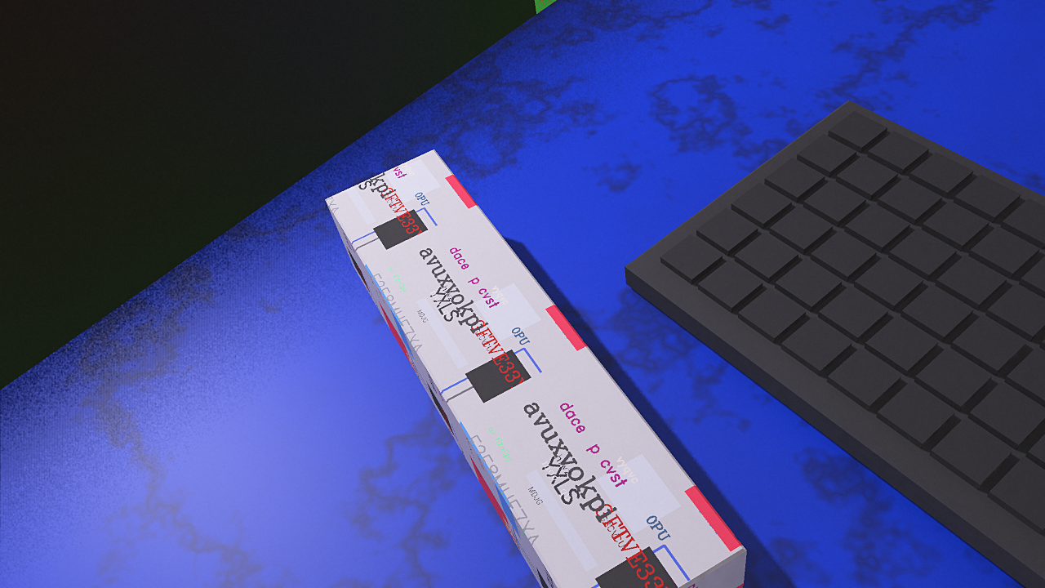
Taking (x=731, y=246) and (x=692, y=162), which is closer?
(x=731, y=246)

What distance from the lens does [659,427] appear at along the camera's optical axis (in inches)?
12.28

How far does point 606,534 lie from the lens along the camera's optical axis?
24.6 cm

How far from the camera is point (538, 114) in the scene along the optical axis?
0.430 meters

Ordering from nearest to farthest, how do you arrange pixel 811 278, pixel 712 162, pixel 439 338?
pixel 439 338 → pixel 811 278 → pixel 712 162

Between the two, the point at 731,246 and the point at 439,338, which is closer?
the point at 439,338

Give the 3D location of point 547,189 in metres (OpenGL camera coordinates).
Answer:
(0.011, 0.045, -0.396)

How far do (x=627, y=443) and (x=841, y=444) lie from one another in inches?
3.11

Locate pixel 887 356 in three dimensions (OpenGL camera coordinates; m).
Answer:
(0.119, -0.020, -0.297)

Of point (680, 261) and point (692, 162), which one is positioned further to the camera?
point (692, 162)

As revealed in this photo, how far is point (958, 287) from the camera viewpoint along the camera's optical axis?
311mm

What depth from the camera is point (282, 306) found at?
0.374 m

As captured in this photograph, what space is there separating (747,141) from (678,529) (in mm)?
208

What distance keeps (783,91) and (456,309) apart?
0.667 ft

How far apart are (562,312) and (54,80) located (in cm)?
49.9

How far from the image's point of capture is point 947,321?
303 millimetres

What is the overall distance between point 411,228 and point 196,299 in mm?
111

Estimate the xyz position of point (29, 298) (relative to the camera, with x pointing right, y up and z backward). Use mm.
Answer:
(-394, -4, -731)

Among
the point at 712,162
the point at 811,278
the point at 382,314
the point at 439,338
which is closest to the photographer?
the point at 439,338

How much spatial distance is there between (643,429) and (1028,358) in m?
0.128

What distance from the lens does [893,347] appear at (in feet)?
0.982

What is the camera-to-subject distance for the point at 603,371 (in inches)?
11.05

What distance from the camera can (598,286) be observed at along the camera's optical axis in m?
0.357
